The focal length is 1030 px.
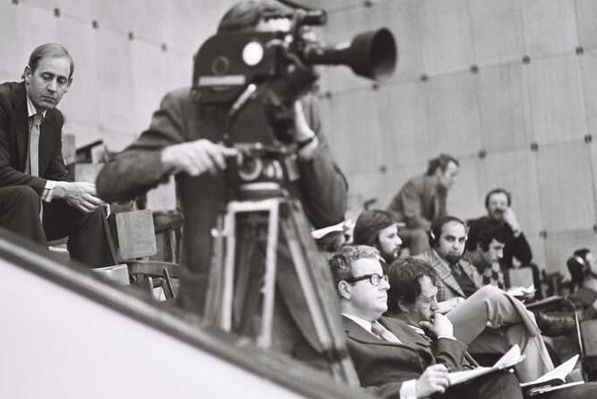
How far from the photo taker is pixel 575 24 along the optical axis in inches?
330

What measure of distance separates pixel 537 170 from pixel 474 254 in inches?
128

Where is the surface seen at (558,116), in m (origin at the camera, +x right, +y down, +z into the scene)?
(2.13, -0.68, 8.42)

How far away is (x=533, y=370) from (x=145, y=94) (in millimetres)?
4460

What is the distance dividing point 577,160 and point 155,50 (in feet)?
11.5

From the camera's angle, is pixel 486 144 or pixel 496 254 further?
pixel 486 144

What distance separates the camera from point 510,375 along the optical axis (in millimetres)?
3380

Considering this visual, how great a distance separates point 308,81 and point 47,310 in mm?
749

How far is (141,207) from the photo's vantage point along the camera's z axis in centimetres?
584

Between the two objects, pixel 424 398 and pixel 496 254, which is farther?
pixel 496 254

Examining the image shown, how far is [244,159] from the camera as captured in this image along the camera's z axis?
7.06 ft

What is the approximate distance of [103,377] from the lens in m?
2.16

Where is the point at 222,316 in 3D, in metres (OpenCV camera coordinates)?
(-0.16, 0.24, 2.10)

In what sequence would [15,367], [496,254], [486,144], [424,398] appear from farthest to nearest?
[486,144] > [496,254] > [424,398] > [15,367]

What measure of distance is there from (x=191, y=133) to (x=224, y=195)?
0.55ft

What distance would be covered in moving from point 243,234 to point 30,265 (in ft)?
1.57

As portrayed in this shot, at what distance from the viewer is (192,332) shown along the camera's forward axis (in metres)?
2.05

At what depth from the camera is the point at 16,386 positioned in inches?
88.1

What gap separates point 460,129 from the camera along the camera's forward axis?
8835mm

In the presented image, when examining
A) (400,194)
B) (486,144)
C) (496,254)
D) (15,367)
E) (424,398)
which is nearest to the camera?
(15,367)

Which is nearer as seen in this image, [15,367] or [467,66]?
[15,367]

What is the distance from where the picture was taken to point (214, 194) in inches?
89.7

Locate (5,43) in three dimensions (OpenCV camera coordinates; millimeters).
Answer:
(-1809, -962, 6341)
